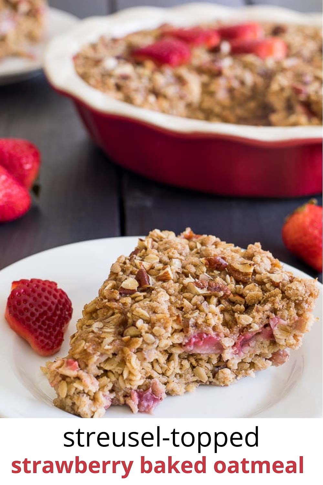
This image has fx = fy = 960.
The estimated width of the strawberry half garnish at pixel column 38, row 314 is 2.7 centimetres.
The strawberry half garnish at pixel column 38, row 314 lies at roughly 39.1 centimetres from the camera.
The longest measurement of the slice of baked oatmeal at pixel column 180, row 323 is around 10.9 centimetres.
